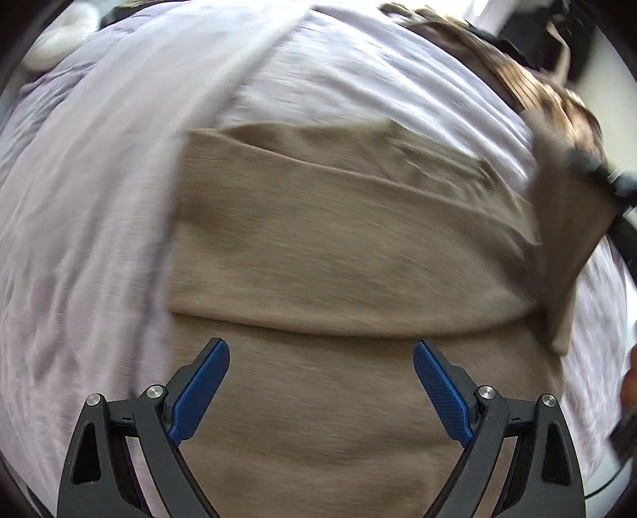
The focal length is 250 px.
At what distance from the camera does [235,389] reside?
0.142 m

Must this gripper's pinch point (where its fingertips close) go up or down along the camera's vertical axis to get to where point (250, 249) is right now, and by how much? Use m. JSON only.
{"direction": "up", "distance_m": 0.051}

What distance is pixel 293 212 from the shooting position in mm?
177

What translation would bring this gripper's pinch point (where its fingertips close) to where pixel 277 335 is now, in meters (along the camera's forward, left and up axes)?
(0.023, 0.026, -0.006)

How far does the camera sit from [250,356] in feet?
0.486

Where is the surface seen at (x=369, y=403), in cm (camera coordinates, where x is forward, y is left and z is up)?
(14.4, -3.3, -8.7)

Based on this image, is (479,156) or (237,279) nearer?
(237,279)

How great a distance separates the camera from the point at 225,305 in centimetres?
15.6

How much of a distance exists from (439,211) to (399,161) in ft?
0.191

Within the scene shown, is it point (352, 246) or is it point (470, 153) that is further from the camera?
point (470, 153)

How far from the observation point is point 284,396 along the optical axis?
141 mm

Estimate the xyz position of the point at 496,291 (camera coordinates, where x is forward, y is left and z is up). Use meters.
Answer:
(0.182, -0.162, -0.017)

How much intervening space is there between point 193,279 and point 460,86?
44.9 centimetres

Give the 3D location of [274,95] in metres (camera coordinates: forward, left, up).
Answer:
(0.214, 0.048, 0.192)

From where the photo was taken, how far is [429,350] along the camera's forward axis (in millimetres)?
94

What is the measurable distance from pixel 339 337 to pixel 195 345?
0.325ft

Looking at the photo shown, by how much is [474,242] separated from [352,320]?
0.139m

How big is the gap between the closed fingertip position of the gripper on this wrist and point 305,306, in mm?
30

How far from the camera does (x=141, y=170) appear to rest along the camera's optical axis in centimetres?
16.5

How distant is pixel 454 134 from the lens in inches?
8.81

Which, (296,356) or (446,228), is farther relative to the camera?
(446,228)

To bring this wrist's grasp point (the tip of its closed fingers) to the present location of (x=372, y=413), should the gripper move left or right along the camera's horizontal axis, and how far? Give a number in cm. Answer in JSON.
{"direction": "right", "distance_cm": 3.6}

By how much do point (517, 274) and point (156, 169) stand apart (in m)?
0.351

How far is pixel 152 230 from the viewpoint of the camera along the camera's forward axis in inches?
6.11

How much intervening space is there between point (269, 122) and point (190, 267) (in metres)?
0.153
